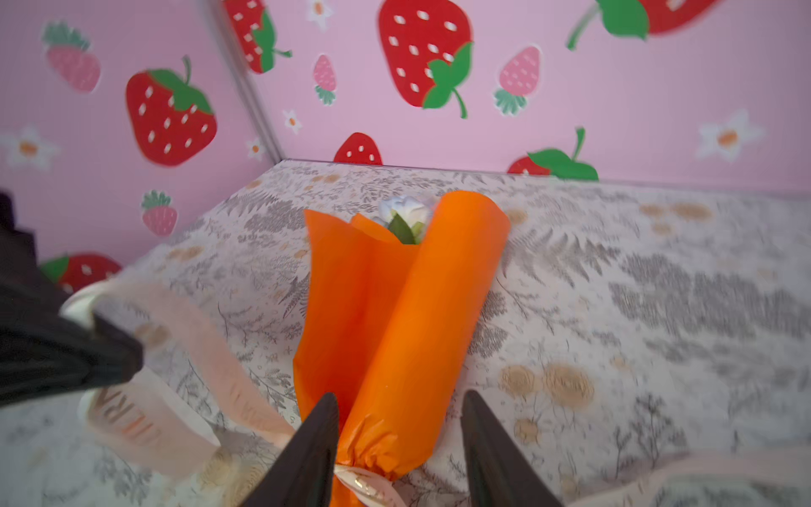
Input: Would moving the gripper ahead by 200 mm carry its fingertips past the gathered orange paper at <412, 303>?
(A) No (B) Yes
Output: B
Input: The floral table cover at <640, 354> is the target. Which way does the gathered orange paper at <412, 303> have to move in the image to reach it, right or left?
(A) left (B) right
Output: B
